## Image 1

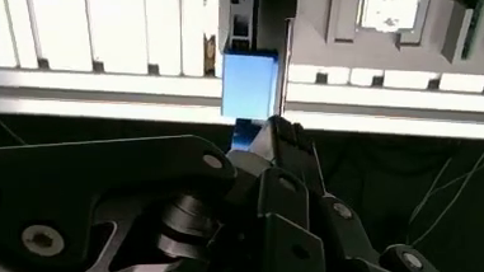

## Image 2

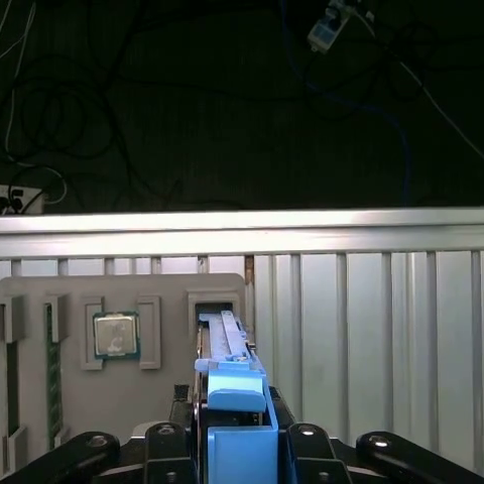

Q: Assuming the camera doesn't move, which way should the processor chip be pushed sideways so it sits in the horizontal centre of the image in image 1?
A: left
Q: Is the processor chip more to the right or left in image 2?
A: left
